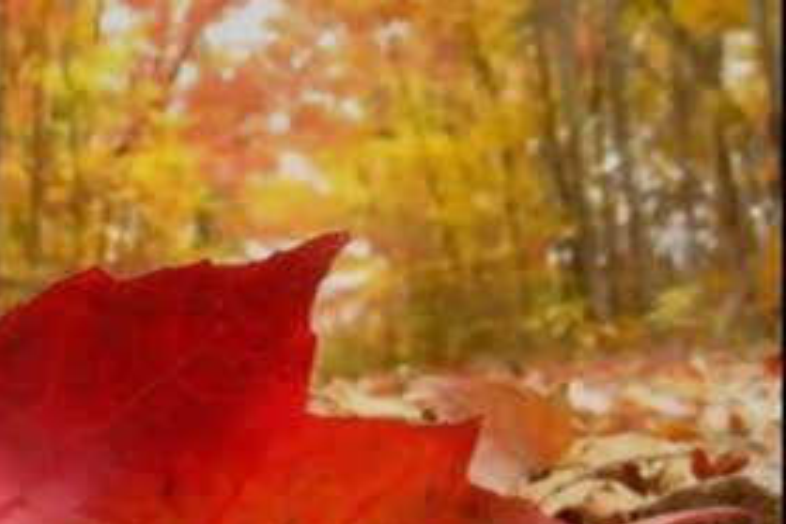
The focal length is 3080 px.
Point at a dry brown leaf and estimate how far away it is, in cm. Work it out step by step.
Pixel: (502, 426)
Edge pixels: (421, 381), (559, 460)
Apparent size = sqrt((559 - 421)**2 + (460 - 381)**2) = 159 px
Real size ~ 3.0 cm
Distance = focal length * real size / apparent size = 3080 * 3.0 / 159 = 58.1 cm
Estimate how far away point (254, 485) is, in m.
0.38
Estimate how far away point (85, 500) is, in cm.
37.1
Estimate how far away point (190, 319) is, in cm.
37.2
